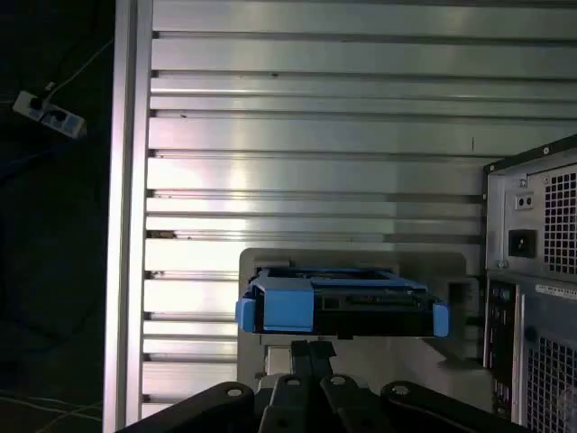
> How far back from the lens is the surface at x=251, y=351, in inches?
13.2 inches.
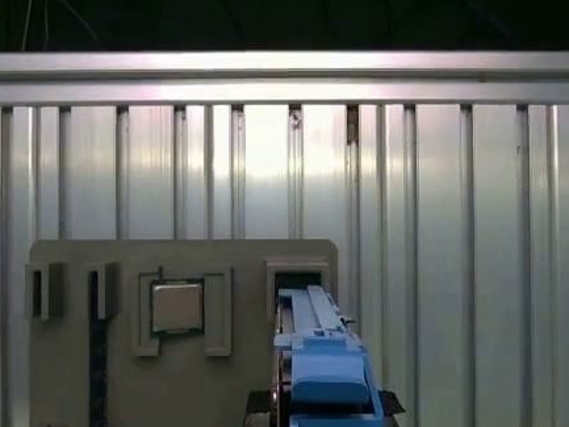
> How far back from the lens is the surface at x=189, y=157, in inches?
14.3 inches.
